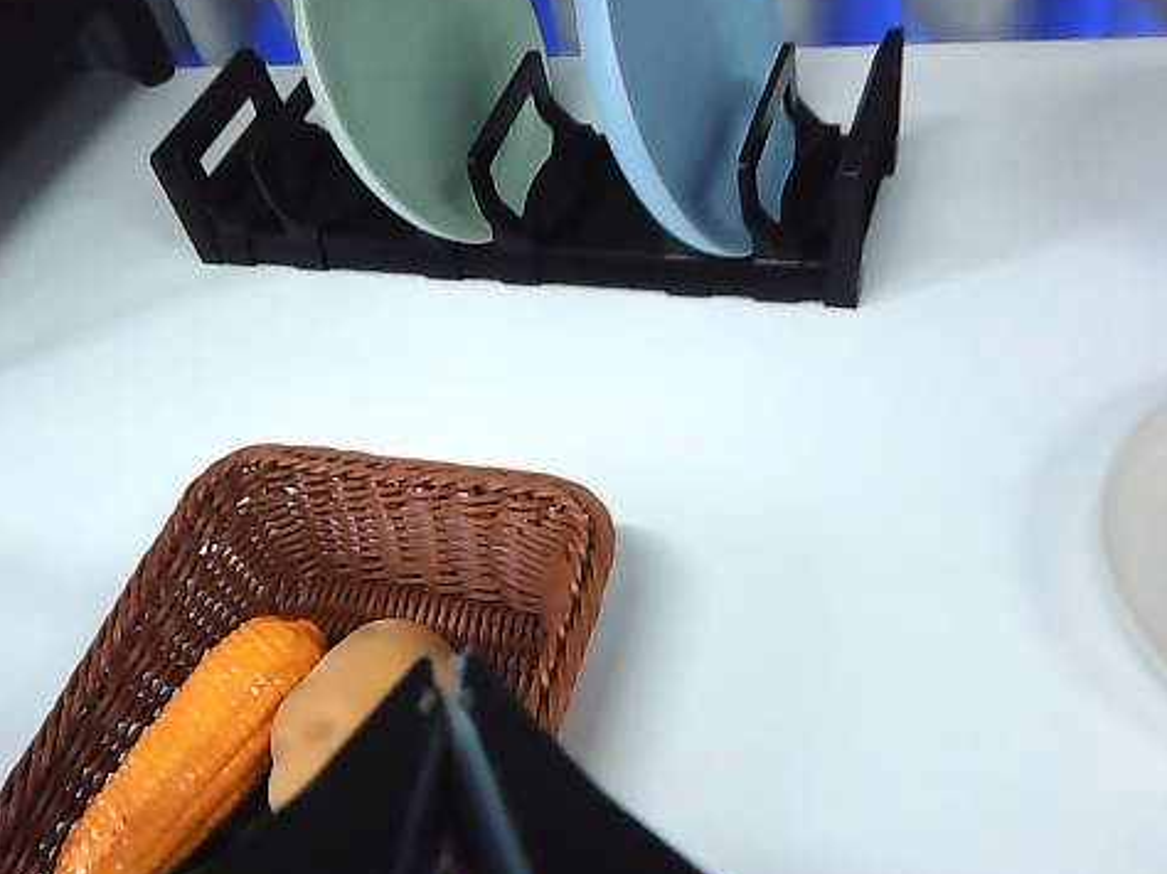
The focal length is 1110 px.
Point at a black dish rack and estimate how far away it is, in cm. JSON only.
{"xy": [528, 230], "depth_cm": 60.6}
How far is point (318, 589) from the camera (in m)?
0.501
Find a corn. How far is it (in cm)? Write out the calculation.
Position in the image: (195, 747)
Edge pixels: (145, 728), (241, 804)
Size in the image = √((241 − 145)² + (804 − 728)²) = 122 px
Actual size ≈ 4.5 cm
Distance from the camera = focal length × actual size ÷ size in the image = 1110 × 4.5 ÷ 122 = 40.9 cm
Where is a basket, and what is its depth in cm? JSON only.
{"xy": [382, 473], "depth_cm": 45.9}
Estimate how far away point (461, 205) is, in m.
0.606
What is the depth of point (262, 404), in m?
0.610
